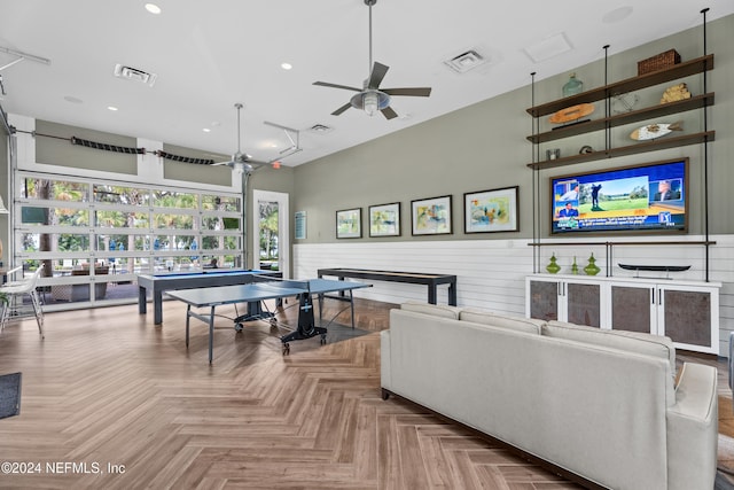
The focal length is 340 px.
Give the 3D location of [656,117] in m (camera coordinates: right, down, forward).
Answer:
(3.27, -1.44, 3.89)

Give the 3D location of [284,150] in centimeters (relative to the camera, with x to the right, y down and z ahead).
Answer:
(-184, -211, 774)

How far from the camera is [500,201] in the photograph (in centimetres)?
525

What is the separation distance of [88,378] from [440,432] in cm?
310

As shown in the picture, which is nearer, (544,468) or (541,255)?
(544,468)

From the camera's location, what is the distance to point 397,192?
684 centimetres

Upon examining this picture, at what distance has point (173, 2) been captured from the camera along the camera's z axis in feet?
10.6

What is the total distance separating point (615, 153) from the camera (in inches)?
162

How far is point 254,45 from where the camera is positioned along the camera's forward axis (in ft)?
12.8

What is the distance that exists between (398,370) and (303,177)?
751 cm

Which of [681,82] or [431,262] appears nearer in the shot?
[681,82]

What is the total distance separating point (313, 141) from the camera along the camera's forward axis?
7.47 m

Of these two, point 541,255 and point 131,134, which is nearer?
point 541,255

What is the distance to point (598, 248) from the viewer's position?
430cm

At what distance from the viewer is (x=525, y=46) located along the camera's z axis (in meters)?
4.00

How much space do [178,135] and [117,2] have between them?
13.4 ft

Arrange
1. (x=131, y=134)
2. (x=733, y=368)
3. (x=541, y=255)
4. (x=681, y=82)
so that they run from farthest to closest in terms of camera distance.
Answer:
1. (x=131, y=134)
2. (x=541, y=255)
3. (x=681, y=82)
4. (x=733, y=368)

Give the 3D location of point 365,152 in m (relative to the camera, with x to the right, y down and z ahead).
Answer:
(-0.04, -2.02, 7.50)

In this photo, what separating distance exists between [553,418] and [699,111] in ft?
13.0

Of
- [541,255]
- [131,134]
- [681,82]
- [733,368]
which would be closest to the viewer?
[733,368]

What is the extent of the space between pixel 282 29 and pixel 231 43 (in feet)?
2.21

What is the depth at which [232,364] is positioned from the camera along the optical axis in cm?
344

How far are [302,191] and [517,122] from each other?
19.1ft
